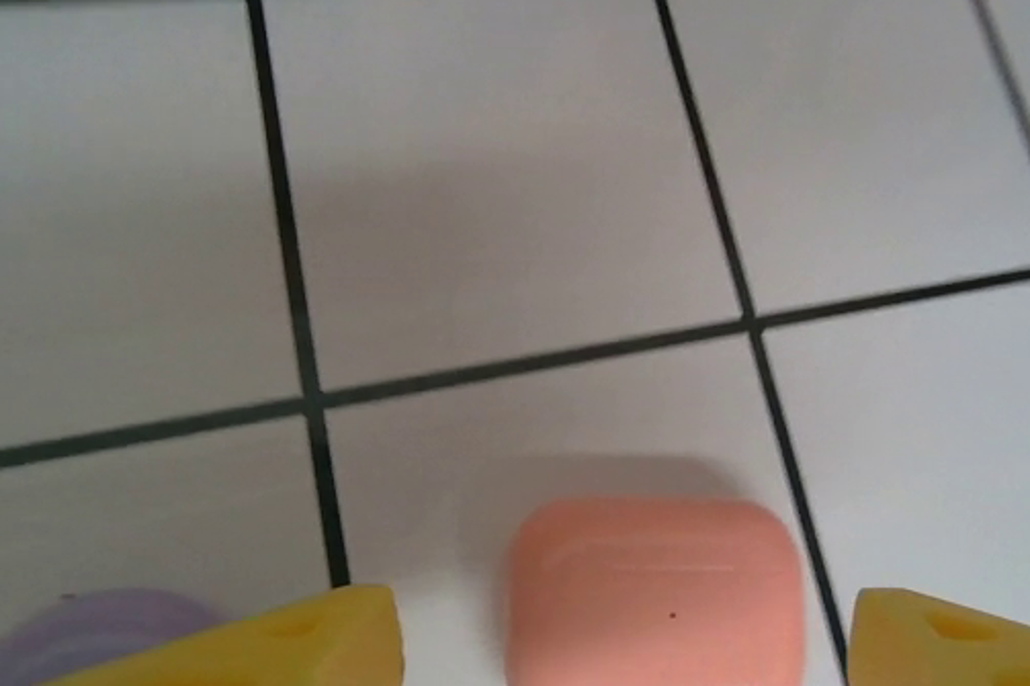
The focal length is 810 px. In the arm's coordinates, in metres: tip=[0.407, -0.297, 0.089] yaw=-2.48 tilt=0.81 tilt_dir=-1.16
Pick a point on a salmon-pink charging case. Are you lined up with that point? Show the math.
Salmon-pink charging case: at (656, 613)
Spot straight below the gripper: (538, 613)
Offset right in the image ≈ 0.021 m
Offset up in the image ≈ 0.000 m
Image right, in the arm's axes = (cos(yaw), sin(yaw)) = (cos(-2.48), sin(-2.48)) = (-0.789, -0.614)
Image up, in the arm's axes = (-sin(yaw), cos(yaw)) = (0.614, -0.789)
Move = offset right × image right + offset up × image up = 0.021 × (-0.789, -0.614) + 0.000 × (0.614, -0.789) = (-0.017, -0.013) m
Target = tip + move = (0.407, -0.297) + (-0.017, -0.013) = (0.390, -0.310) m
Length of the move = √((-0.017)² + (-0.013)²) = 0.021 m
Lined up (within 0.02 m)? 0.021 ≥ 0.02, so no
